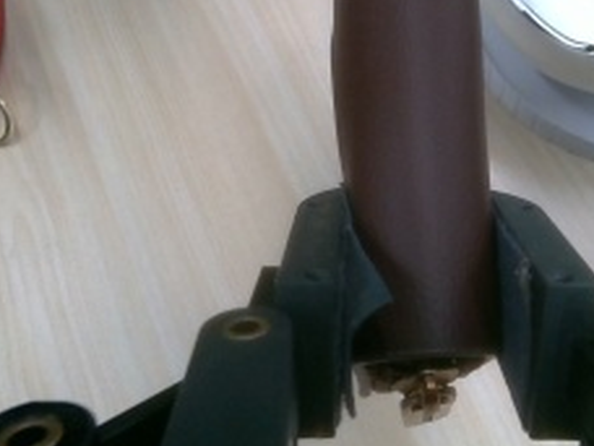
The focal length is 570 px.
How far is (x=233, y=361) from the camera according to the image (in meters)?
0.064

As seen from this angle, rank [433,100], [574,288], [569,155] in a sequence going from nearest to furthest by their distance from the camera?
[574,288] → [433,100] → [569,155]

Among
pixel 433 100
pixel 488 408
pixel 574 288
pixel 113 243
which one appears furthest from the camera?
pixel 113 243

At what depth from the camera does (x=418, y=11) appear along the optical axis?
8.8 centimetres

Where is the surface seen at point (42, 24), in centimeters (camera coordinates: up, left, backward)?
(10.7, 13.5, -31.6)

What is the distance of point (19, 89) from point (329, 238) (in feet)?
0.901

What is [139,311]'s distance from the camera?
0.260m

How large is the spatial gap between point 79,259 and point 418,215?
0.220 m

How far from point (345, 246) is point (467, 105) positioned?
30mm

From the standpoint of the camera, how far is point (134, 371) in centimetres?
25.3

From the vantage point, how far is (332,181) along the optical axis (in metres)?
0.259

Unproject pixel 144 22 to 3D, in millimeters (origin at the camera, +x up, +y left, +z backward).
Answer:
(106, 79, -304)

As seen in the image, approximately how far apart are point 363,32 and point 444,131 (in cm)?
2.1

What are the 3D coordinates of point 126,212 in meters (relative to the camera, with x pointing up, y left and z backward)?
(0.005, 0.078, -0.275)

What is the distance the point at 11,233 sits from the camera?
11.15 inches

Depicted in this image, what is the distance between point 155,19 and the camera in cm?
30.3

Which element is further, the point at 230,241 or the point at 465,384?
the point at 230,241

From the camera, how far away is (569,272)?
70 mm

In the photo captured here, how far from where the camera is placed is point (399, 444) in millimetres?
223

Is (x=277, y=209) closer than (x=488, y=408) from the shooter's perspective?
No

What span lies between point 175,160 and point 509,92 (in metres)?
0.158

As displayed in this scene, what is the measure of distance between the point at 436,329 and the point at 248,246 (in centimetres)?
18.1

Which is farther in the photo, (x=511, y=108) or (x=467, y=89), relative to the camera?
(x=511, y=108)
